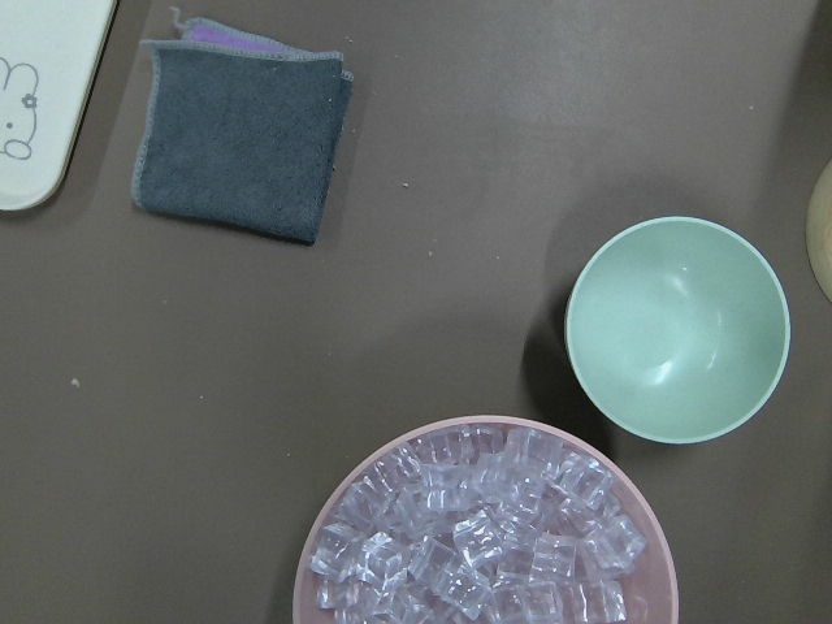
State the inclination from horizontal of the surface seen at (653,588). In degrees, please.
71
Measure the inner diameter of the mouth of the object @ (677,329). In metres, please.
0.126
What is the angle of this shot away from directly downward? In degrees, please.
2
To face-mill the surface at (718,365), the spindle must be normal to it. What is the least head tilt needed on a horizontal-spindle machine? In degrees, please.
40
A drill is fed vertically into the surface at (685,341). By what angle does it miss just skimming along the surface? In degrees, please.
73
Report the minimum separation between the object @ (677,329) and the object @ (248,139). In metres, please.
0.165
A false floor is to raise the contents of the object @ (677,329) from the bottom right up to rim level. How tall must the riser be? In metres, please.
0.047
